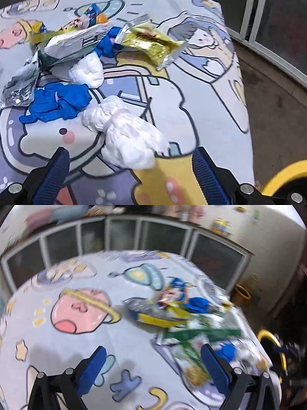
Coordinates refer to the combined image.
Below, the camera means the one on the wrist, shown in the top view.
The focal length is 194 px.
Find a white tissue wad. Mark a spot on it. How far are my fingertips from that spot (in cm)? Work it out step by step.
Where the fingertips would meet: pixel (132, 151), depth ≈ 12.9 cm
White tissue wad: pixel (127, 135), depth ≈ 16.7 cm
Ahead = object depth − fingertip depth = 16.7 − 12.9 = 3.8 cm
Right of the fingertips ≈ -0.4 cm
Down from the fingertips ≈ -0.3 cm
Distance = √(ahead² + right² + down²) = √(3.8² + (-0.4)² + (-0.3)²) = 3.8 cm
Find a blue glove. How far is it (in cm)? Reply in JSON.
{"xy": [58, 102], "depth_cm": 21.4}
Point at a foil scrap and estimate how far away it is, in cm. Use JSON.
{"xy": [19, 88], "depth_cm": 22.7}
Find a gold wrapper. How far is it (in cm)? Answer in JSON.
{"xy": [149, 44], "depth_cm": 26.5}
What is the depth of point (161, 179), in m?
0.16
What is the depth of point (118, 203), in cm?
15.0
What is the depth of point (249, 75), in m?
1.06
